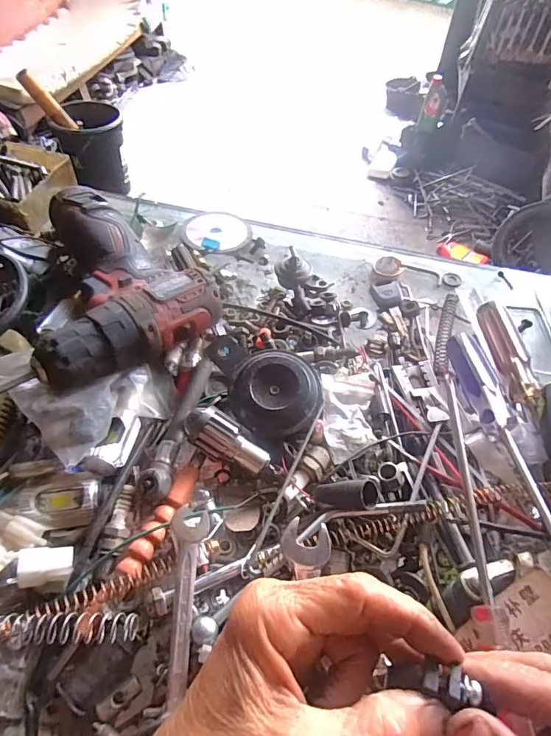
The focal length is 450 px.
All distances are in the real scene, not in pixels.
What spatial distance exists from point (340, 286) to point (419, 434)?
0.18 m

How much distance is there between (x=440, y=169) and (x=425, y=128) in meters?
0.23

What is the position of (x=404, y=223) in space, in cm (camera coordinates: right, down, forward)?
(64.5, -72.3, 223.8)

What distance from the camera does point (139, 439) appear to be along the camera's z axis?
0.33 m

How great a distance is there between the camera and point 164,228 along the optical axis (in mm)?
483

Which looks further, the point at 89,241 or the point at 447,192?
the point at 447,192

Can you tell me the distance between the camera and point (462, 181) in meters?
2.34

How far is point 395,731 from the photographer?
0.501 feet

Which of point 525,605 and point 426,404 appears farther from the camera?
point 426,404

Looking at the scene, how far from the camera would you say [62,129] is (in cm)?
196.8

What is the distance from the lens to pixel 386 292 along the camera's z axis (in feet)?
1.43

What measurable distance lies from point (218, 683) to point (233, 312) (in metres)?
0.30

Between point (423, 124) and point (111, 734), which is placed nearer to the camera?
point (111, 734)

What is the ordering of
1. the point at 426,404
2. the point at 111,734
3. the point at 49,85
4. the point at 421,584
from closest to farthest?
1. the point at 111,734
2. the point at 421,584
3. the point at 426,404
4. the point at 49,85

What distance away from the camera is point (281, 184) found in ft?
7.87

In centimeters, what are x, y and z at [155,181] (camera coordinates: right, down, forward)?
(-61.0, -94.8, 228.6)

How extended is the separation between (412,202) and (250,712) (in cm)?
247.8

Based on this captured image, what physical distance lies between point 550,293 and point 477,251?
1769 mm

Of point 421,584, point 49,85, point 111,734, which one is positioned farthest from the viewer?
point 49,85

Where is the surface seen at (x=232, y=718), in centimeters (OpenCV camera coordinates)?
(-1.5, 12.5, 15.9)

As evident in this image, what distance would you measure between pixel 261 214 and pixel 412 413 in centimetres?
204.0

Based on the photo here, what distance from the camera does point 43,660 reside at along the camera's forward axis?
0.25 meters

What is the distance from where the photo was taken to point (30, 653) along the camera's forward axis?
250 mm
